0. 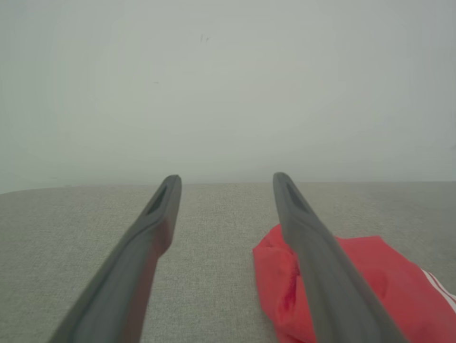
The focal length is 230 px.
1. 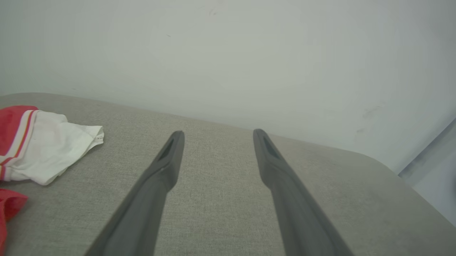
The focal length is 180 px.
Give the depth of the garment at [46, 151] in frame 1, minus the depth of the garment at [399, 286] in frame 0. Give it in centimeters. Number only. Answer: 6.4
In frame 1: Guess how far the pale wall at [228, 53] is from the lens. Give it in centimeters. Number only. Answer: 53.6
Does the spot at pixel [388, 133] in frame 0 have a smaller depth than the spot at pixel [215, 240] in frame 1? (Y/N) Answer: N.
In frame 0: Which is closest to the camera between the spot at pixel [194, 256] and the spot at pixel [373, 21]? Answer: spot at pixel [194, 256]
